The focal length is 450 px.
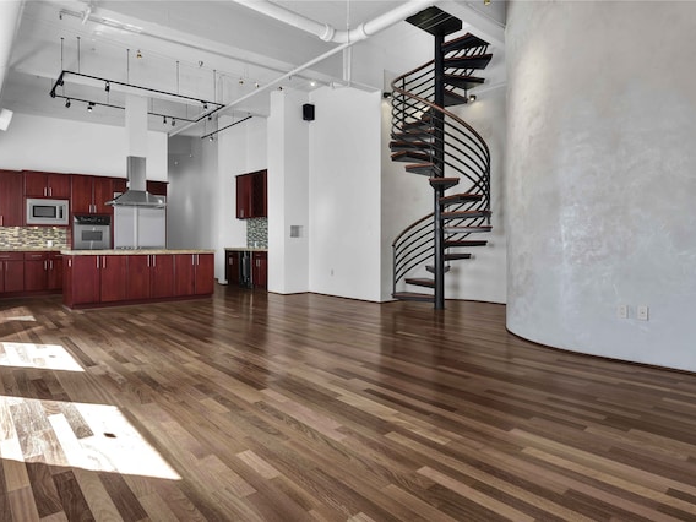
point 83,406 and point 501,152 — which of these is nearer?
point 83,406

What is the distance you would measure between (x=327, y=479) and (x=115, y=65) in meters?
7.59

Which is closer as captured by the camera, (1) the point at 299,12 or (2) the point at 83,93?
(1) the point at 299,12

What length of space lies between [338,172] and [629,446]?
6.99 meters

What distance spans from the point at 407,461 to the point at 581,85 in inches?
150

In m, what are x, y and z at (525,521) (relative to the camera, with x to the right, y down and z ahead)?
(0.65, 0.95, 1.65)

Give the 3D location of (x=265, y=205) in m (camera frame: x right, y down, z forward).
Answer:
(-1.87, -1.26, 10.08)

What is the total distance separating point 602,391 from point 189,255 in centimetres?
669

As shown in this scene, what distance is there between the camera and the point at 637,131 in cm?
384

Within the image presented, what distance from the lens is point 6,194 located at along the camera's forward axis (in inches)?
337

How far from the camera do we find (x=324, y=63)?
7.12 metres

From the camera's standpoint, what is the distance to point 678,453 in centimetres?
223

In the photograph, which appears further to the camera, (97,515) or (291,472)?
(291,472)

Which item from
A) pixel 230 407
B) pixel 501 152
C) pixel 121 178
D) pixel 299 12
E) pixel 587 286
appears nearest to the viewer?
pixel 230 407

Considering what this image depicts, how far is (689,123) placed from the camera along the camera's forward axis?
3587 millimetres

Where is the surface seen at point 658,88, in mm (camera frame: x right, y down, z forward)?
(2530, -1403, 3723)

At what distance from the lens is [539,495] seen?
6.01 feet

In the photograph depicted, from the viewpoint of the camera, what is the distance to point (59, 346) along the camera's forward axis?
14.6ft

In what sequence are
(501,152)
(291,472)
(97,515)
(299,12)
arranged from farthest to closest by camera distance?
(501,152)
(299,12)
(291,472)
(97,515)

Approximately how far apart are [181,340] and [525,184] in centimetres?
403

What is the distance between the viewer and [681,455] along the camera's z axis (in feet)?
7.28

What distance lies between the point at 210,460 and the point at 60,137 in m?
9.71

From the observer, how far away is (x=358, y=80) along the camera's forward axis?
24.0 ft
